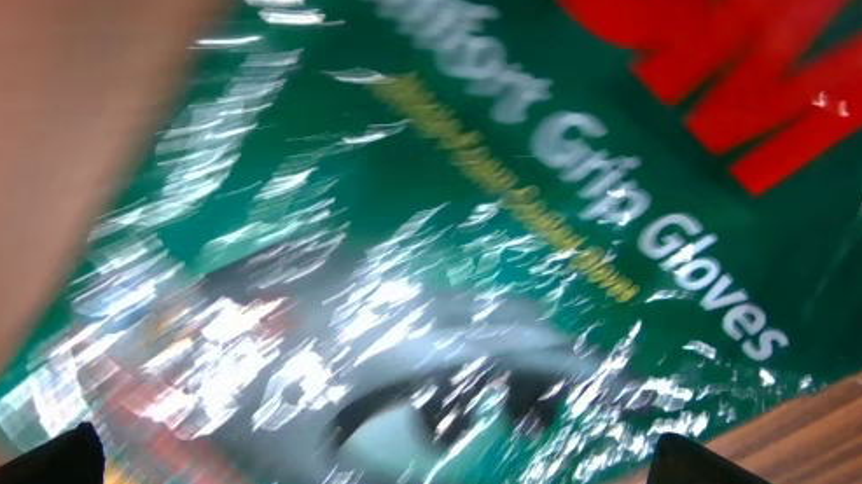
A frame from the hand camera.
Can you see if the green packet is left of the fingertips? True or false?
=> false
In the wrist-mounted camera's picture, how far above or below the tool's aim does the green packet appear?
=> Offset is 2.4 centimeters up.
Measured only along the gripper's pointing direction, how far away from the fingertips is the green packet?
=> Estimated 4.3 centimeters.
